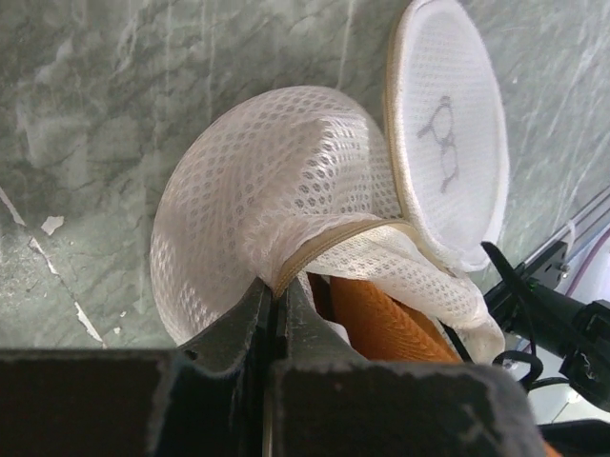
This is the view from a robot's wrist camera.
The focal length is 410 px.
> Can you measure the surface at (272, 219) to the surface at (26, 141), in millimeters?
About 93 millimeters.
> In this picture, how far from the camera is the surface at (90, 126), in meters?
About 0.157 meters.
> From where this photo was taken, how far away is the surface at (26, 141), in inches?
About 5.7 inches.
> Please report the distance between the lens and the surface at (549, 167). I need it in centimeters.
About 41.6 centimeters.
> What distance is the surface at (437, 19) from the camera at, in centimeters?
About 23.1 centimeters.
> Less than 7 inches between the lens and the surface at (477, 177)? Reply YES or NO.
NO.
